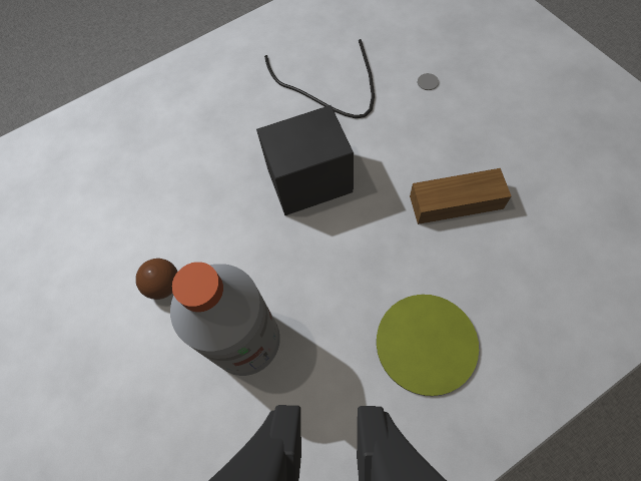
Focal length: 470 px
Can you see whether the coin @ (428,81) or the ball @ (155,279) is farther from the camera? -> the coin
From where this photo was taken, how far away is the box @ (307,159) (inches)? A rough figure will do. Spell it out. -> seventeen inches
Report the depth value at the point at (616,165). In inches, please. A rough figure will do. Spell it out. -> twenty inches
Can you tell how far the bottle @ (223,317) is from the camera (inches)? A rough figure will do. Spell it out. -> thirteen inches
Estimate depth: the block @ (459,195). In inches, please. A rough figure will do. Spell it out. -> eighteen inches
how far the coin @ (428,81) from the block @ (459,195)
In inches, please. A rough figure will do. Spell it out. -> seven inches
